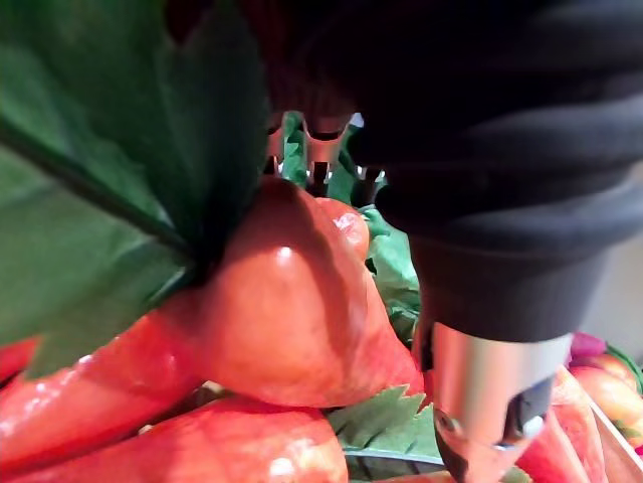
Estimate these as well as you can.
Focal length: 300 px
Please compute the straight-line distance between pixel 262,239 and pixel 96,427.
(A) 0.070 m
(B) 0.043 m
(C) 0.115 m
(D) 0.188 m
(C)

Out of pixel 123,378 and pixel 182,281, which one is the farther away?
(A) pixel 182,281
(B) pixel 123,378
(B)

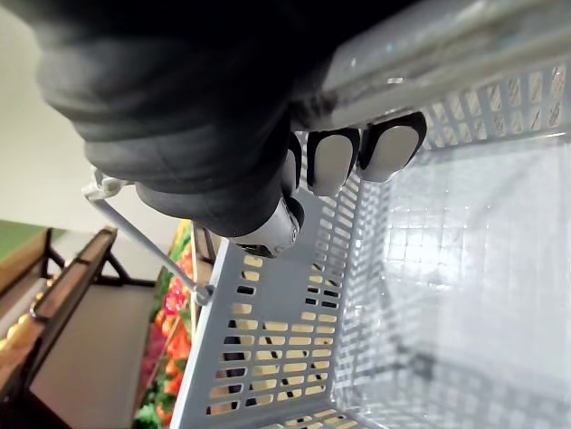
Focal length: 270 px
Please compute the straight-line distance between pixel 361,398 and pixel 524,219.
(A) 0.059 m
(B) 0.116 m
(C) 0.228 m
(C)

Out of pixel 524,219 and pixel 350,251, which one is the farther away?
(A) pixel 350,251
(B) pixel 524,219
(A)

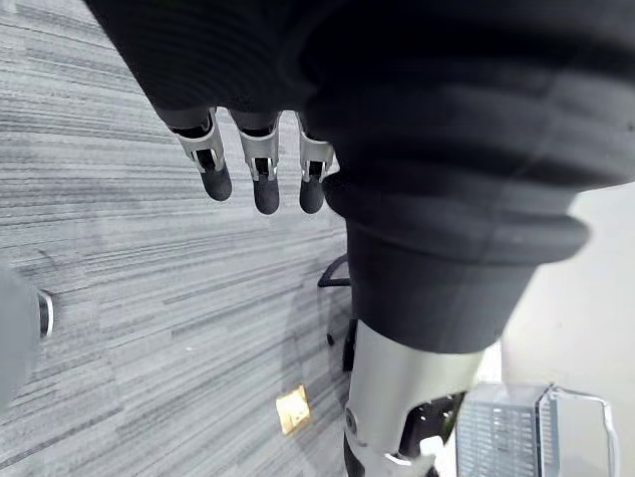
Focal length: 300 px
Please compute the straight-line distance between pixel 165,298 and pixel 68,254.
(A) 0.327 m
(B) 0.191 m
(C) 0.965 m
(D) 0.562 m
(B)

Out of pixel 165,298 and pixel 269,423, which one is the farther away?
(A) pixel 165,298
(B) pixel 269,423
(B)

